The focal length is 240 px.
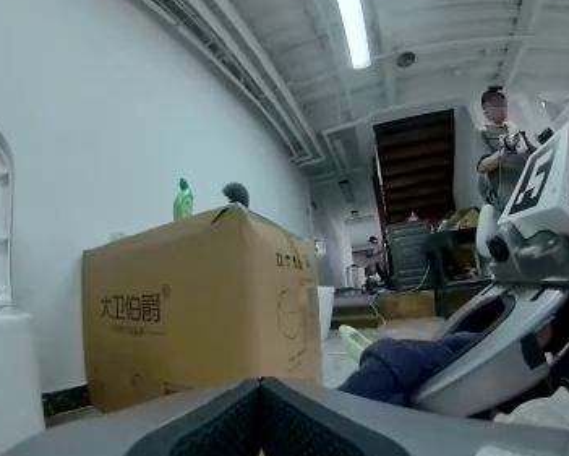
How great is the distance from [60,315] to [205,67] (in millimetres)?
2256

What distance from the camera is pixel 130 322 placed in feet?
1.99

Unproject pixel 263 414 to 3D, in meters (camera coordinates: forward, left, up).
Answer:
(0.083, 0.008, -0.076)

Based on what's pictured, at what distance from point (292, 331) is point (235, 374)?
0.21m

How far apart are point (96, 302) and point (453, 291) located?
9.897ft

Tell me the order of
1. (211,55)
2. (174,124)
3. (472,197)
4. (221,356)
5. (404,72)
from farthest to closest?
1. (472,197)
2. (404,72)
3. (211,55)
4. (174,124)
5. (221,356)

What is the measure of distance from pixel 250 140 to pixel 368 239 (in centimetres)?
361.8

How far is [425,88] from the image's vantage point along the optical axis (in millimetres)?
2946

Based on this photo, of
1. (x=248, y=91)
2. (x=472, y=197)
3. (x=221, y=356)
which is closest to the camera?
(x=221, y=356)

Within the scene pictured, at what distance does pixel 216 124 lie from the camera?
2.03 meters

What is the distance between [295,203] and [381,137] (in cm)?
176.1

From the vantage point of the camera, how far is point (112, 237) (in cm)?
80.1

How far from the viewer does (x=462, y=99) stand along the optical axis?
2.85m

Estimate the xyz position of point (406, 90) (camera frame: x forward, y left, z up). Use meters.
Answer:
(3.038, -1.666, 1.906)

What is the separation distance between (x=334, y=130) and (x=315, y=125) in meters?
0.33

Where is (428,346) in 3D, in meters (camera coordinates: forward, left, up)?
(0.123, -0.086, -0.067)

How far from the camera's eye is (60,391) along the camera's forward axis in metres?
0.58

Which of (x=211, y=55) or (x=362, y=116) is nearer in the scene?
(x=211, y=55)

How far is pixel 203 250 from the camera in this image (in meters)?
0.55

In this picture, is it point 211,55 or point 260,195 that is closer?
point 211,55

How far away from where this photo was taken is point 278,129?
3.13m

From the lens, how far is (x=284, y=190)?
11.071 ft

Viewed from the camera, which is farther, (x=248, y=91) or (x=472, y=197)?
(x=472, y=197)
